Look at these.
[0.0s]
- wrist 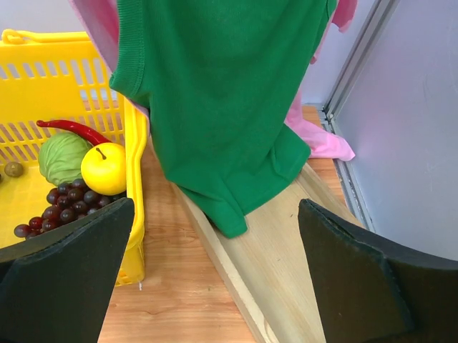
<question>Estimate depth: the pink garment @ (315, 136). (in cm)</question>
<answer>61.4 centimetres</answer>
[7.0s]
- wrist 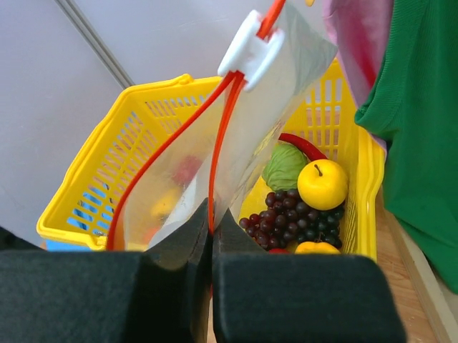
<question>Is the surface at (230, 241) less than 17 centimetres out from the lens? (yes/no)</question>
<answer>yes</answer>
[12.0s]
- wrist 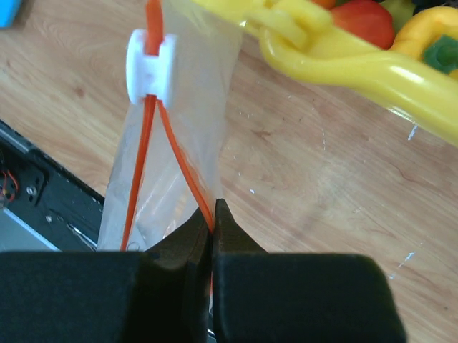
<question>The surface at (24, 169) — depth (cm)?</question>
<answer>43.4 centimetres</answer>
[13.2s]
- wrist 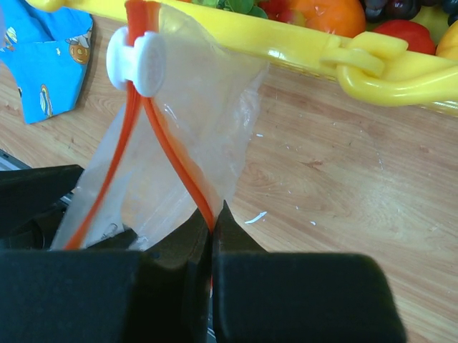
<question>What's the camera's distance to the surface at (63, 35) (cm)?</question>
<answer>43.3 centimetres</answer>
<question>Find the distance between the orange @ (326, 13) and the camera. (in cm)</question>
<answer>25.0 centimetres</answer>
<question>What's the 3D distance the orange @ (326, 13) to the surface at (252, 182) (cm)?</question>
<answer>20.0 centimetres</answer>
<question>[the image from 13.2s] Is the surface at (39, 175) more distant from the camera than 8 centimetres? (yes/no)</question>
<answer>yes</answer>
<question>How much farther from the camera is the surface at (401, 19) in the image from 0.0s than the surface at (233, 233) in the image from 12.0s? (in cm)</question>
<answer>38.2 centimetres</answer>
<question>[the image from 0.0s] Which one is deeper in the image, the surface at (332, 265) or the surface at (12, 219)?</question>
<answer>the surface at (12, 219)</answer>
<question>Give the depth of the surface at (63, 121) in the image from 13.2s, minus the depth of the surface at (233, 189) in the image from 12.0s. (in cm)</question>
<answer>12.1 centimetres</answer>
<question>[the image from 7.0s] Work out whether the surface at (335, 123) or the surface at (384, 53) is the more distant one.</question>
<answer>the surface at (335, 123)</answer>
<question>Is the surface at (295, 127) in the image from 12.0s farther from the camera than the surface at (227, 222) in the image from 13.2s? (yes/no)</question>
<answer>yes</answer>
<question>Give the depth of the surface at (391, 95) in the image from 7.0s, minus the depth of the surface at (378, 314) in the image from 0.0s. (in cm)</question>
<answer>15.4 centimetres</answer>
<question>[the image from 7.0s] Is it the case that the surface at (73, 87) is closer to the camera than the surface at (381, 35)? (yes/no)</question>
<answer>no</answer>
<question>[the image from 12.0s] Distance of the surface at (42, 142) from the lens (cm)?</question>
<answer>42.2 centimetres</answer>
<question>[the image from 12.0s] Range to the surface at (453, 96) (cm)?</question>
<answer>7.3 centimetres</answer>
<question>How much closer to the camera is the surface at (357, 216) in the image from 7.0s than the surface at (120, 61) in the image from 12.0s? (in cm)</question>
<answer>10.4 centimetres</answer>
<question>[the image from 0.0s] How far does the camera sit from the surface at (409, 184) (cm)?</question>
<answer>47.3 centimetres</answer>
